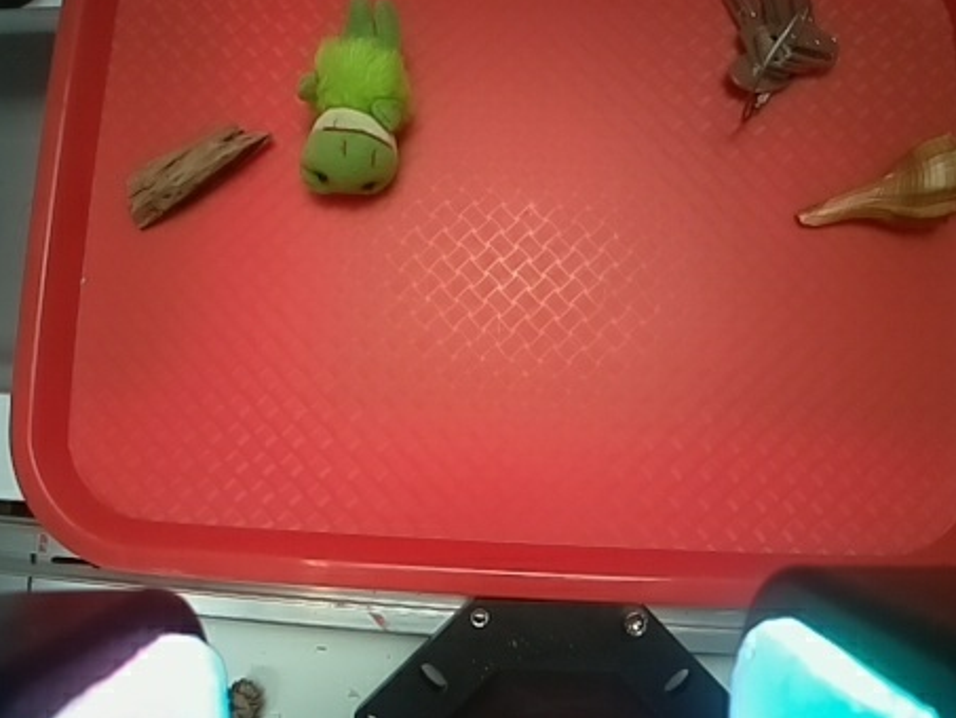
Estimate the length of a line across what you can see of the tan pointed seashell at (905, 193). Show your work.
Actual span: about 2.4 cm
Edges: (891, 169), (920, 220)
Apparent span = sqrt((920 - 891)^2 + (220 - 169)^2) = 59 px
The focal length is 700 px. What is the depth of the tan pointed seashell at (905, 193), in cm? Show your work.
Depth = focal length * actual span / apparent span = 700 * 2.4 / 59 = 28.5 cm
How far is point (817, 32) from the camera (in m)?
0.29
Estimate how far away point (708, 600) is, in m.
0.26
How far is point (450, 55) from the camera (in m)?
0.31
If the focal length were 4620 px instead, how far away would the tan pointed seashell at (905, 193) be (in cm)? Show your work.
Depth = focal length * actual span / apparent span = 4620 * 2.4 / 59 = 187.9 cm
